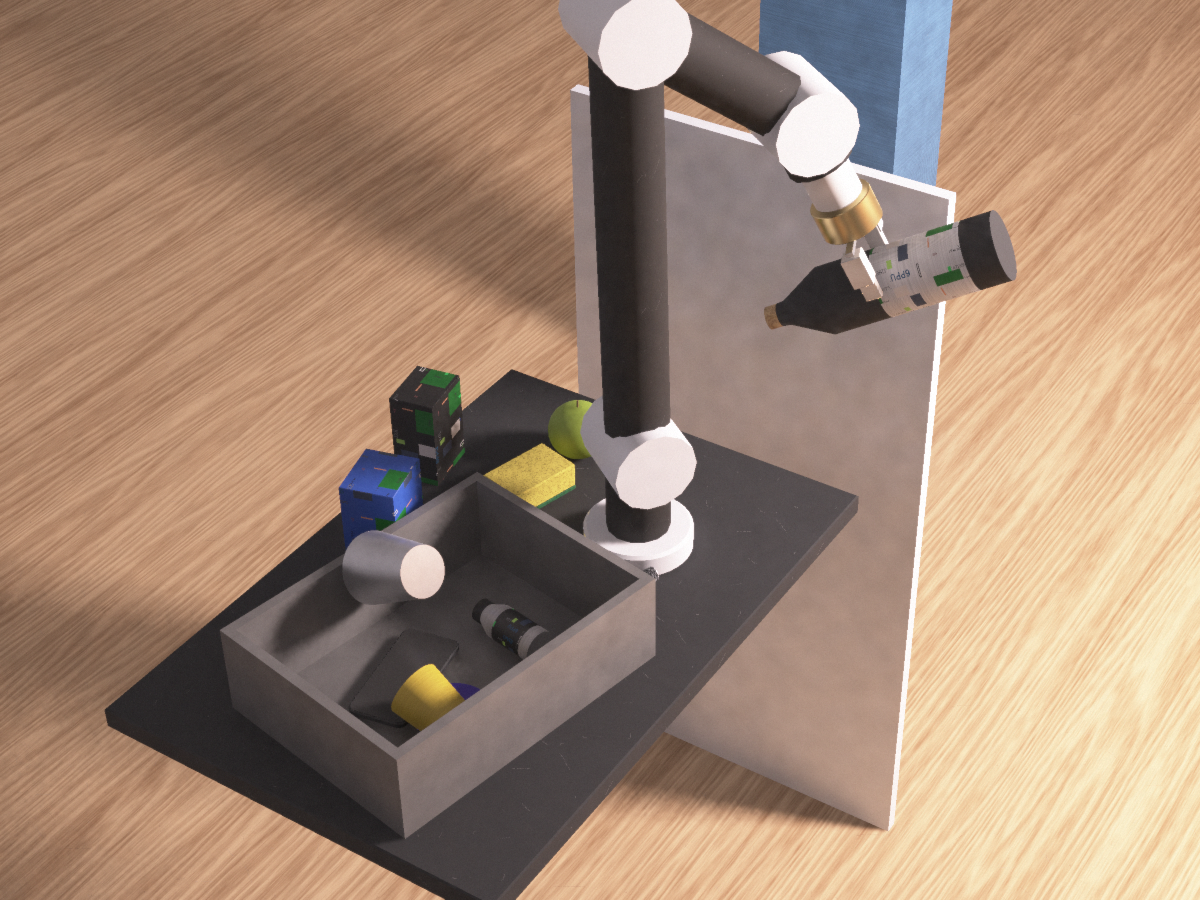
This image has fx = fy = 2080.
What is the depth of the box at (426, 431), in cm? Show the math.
Physical size ≈ 15.6 cm
Edges: (422, 367), (431, 484)
Apparent size = √((431 - 422)² + (484 - 367)²) = 117 px
Depth = focal length · physical size / apparent size = 2080 · 15.6 / 117 = 277.3 cm
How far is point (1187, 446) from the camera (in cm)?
411.3
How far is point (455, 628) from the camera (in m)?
2.516
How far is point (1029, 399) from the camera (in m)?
4.250
